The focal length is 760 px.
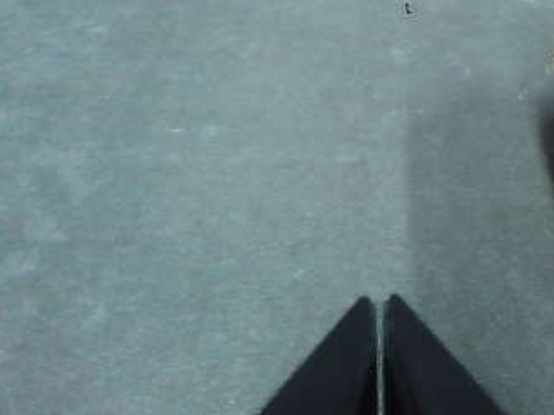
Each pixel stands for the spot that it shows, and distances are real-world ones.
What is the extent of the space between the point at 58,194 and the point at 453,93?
0.633 feet

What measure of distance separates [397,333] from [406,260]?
18.7cm

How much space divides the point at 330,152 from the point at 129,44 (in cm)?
16.5

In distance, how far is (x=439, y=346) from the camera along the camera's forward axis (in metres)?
0.106

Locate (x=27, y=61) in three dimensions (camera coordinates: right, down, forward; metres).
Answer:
(-0.139, -0.084, 0.454)

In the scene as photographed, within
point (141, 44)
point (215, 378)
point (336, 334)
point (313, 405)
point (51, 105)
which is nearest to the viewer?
point (313, 405)

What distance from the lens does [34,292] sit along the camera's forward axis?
31.1cm

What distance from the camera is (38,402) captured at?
0.272m

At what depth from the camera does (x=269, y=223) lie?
0.324m

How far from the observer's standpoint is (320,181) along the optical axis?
1.120ft

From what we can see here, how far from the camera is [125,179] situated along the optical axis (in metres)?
0.358

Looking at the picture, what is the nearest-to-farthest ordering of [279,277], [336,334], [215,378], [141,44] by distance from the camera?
[336,334] < [215,378] < [279,277] < [141,44]

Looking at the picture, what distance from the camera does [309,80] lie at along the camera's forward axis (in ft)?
1.338

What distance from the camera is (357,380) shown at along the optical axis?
98mm

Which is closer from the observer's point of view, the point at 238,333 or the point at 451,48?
the point at 238,333

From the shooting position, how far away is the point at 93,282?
311 mm

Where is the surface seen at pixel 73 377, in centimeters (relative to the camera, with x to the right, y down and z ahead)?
(-6.7, 5.6, 27.8)

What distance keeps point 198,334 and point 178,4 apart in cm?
27.7

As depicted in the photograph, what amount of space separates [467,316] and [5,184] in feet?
0.703

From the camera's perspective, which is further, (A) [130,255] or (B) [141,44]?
(B) [141,44]

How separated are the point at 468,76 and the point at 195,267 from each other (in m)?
0.180

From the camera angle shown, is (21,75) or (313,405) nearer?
(313,405)

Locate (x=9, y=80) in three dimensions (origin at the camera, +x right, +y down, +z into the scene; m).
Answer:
(-0.144, -0.070, 0.440)
